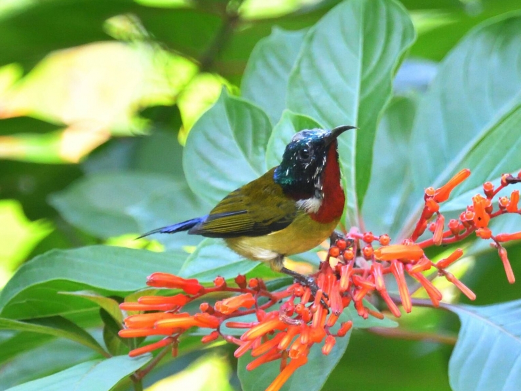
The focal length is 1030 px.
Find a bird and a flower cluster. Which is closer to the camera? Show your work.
Bird: at (281, 206), depth ≈ 39.3 cm
Flower cluster: at (335, 281), depth ≈ 33.2 cm
Comparison: 33.2 < 39.3
Answer: flower cluster
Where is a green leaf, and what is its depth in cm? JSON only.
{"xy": [496, 81], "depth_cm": 41.8}
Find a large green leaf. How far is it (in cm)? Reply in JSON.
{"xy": [392, 170], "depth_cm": 45.6}
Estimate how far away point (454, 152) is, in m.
0.409
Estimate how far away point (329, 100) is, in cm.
39.8
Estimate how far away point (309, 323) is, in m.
0.323
